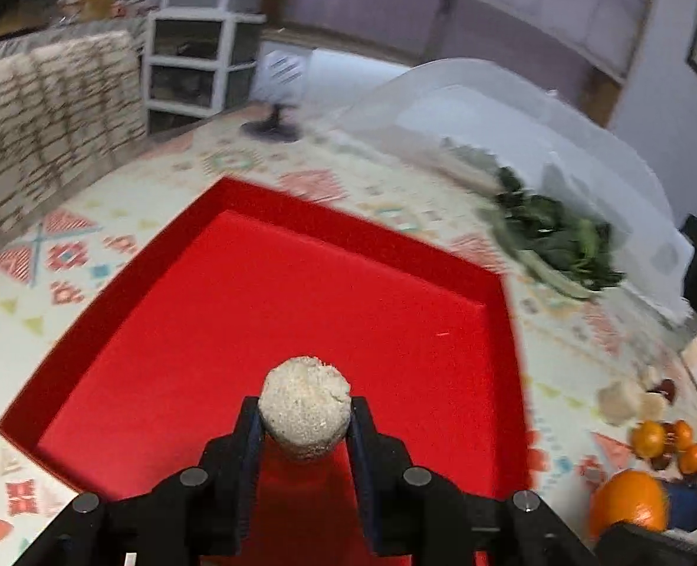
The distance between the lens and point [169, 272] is 21.3 centimeters.
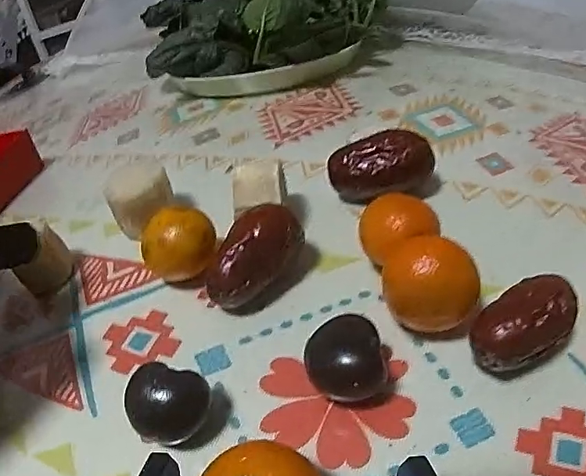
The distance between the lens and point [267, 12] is 35.1 centimeters.
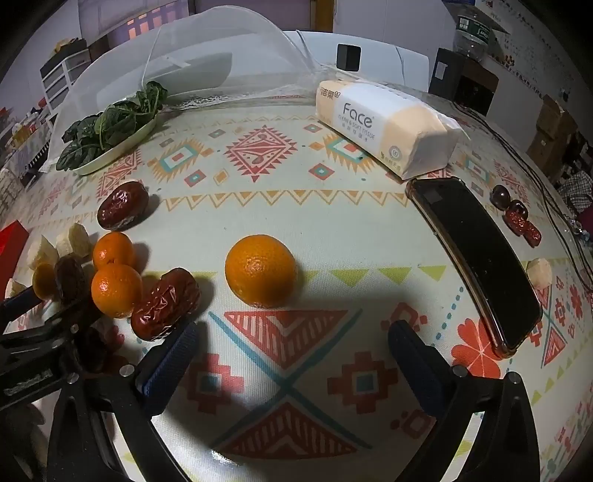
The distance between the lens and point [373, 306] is 12.1 centimeters.
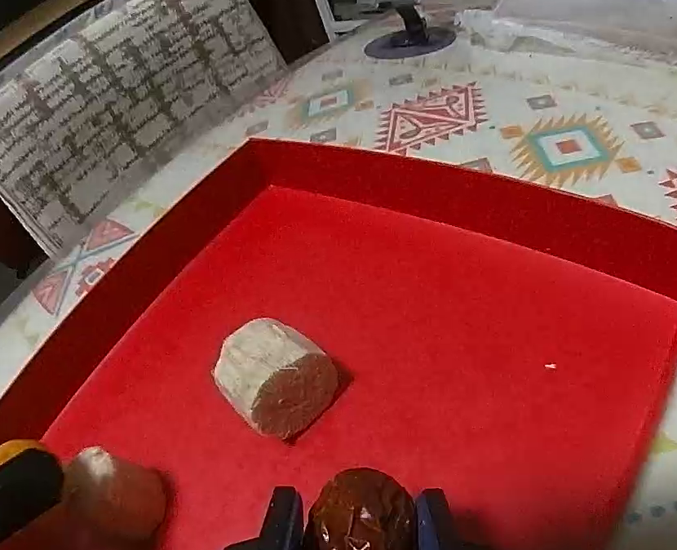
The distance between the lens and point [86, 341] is 22.5 centimeters.
